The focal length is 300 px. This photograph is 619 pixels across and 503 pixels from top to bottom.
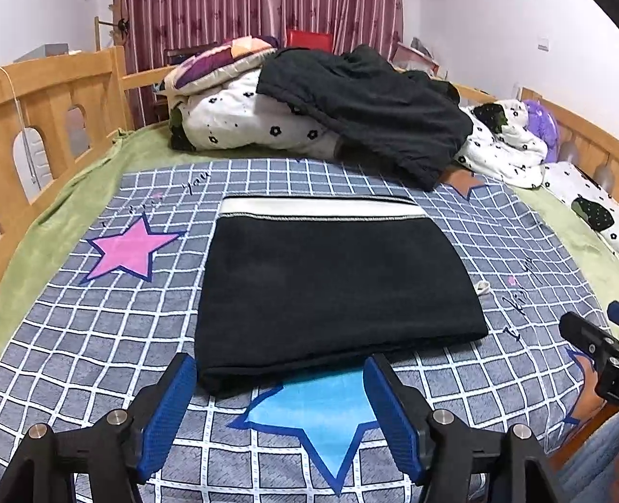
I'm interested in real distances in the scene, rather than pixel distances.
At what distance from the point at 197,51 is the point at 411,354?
2440mm

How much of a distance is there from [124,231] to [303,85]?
19.14 inches

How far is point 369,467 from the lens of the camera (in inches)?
7.67

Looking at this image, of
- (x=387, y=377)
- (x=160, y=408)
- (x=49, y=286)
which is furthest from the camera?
(x=49, y=286)

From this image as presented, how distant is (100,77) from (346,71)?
2.699ft

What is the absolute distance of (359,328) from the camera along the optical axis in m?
0.270

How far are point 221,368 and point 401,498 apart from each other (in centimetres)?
19.5

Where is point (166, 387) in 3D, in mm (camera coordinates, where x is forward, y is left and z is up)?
(79, 45, -43)

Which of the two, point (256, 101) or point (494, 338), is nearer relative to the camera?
point (494, 338)

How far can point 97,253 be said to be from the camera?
393mm

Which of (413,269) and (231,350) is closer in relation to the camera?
(231,350)

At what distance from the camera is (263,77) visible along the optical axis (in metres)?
0.603

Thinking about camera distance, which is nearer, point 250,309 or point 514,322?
point 250,309

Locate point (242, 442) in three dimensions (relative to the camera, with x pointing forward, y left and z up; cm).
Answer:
(20.3, 5.3, -15.7)

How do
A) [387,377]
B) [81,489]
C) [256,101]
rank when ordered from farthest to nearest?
[256,101], [81,489], [387,377]

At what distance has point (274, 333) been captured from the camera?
26.1 centimetres

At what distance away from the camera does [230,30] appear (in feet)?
5.829

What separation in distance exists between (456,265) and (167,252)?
41.0 cm

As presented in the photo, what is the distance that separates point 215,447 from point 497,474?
215 mm

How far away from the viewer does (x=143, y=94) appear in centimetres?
182.1

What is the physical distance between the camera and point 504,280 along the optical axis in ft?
1.371

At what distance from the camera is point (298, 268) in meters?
0.341

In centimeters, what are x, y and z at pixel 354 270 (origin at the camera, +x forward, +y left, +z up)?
(34.1, -5.3, -2.1)
